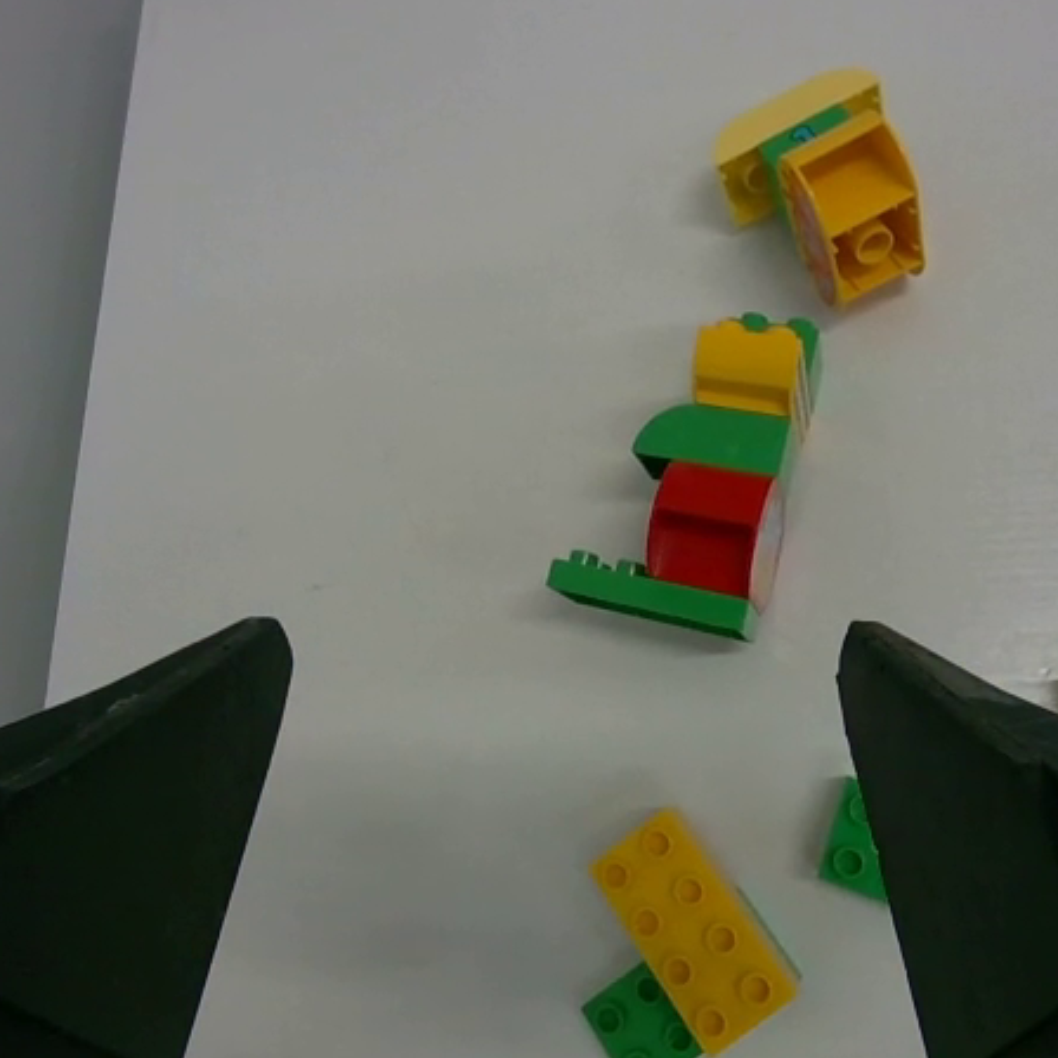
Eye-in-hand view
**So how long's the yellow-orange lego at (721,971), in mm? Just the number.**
64

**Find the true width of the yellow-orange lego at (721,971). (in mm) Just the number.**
34

